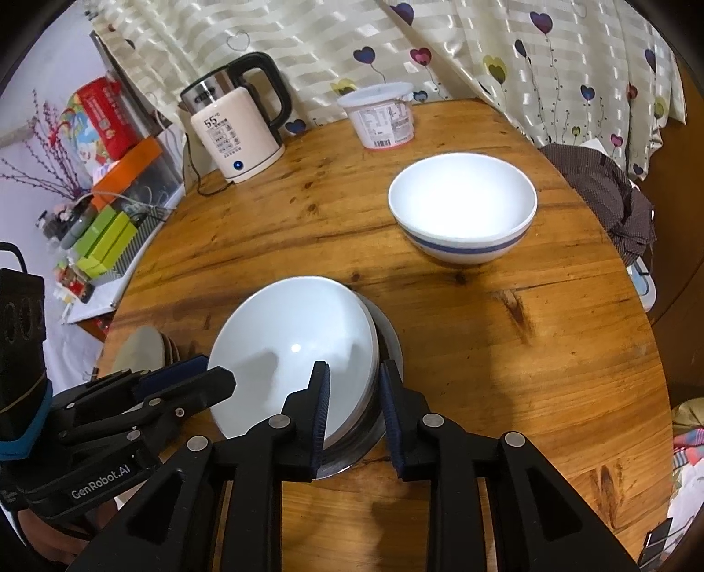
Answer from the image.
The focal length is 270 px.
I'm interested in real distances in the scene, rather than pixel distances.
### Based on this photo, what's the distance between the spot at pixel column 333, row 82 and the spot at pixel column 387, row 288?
Between the spot at pixel column 333, row 82 and the spot at pixel column 387, row 288, the distance is 54.6 centimetres.

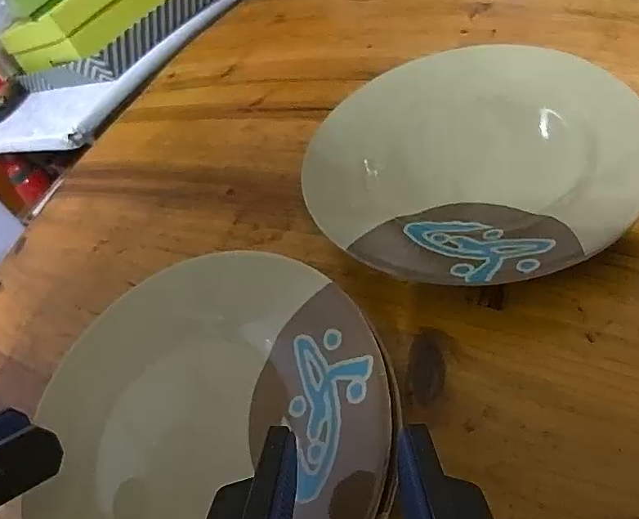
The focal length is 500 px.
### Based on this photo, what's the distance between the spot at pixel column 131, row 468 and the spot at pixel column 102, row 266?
Between the spot at pixel column 131, row 468 and the spot at pixel column 102, row 266, the distance is 13.5 centimetres.

